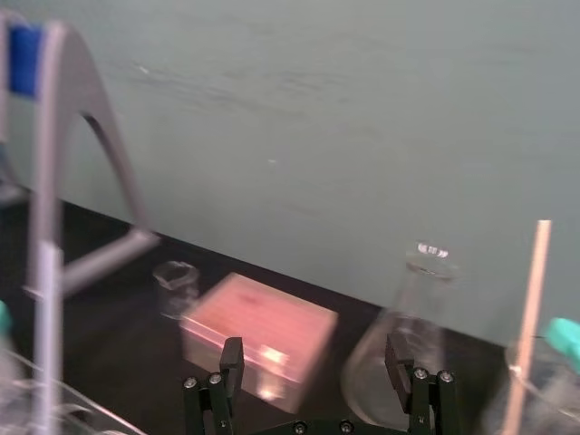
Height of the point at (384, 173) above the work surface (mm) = 82
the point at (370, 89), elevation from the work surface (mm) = 217
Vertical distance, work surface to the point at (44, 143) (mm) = 169
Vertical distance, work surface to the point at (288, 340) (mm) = 50
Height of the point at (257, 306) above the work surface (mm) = 51
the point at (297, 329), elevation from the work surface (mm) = 50
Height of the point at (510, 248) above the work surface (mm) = 0
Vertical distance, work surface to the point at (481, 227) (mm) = 26
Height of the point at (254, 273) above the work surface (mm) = 0
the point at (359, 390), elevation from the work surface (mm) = 18
